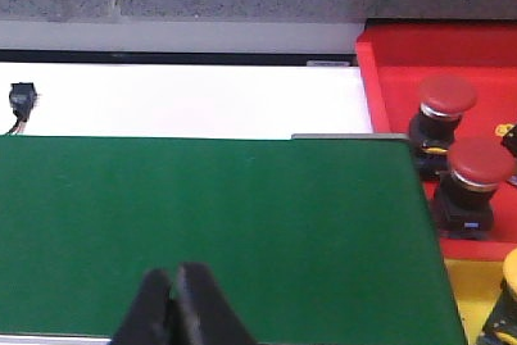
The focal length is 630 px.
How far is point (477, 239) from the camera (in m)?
0.405
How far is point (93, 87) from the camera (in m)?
0.583
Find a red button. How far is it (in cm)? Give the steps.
Position in the image: (445, 94)
Opposite edges: (420, 94), (476, 94)
Apparent size = 476 − 420 = 56 px
Actual size ≈ 3.6 cm
Depth = focal length × actual size / apparent size = 630 × 3.6 / 56 = 40.5 cm
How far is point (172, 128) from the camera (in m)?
0.537
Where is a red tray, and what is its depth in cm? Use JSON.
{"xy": [502, 57], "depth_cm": 56.0}
